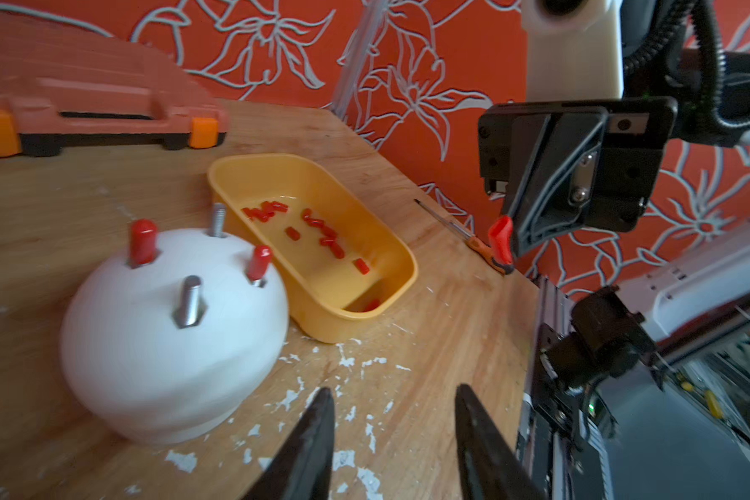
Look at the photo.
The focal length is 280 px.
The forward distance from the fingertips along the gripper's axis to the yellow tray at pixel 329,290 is 220 mm.
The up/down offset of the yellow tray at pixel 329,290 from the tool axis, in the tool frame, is 120 mm down.
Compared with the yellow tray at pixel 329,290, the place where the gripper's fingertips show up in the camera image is lower.
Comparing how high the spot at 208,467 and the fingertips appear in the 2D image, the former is lower.
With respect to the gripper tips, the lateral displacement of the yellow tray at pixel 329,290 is 76 mm to the left.
